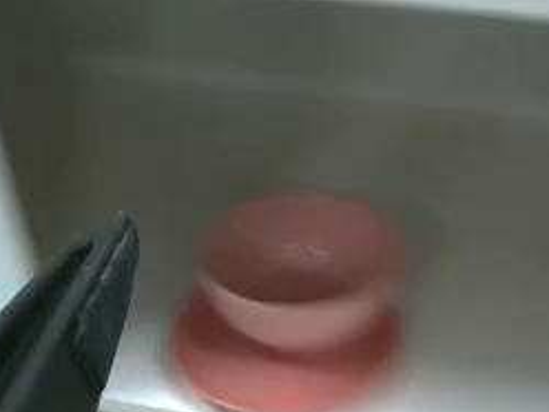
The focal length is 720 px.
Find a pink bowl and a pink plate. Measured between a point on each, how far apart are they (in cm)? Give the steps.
Pink bowl: pixel (304, 251), depth ≈ 56.9 cm
Pink plate: pixel (264, 384), depth ≈ 49.2 cm
Gap across the image ≈ 9.4 cm
Depth gap = 56.9 - 49.2 = 7.7 cm
Total distance = sqrt(gap across the image^2 + depth gap^2) = sqrt(9.4^2 + 7.7^2) = 12.2 cm
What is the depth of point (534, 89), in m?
0.798
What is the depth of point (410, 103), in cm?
81.2
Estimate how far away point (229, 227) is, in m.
0.542
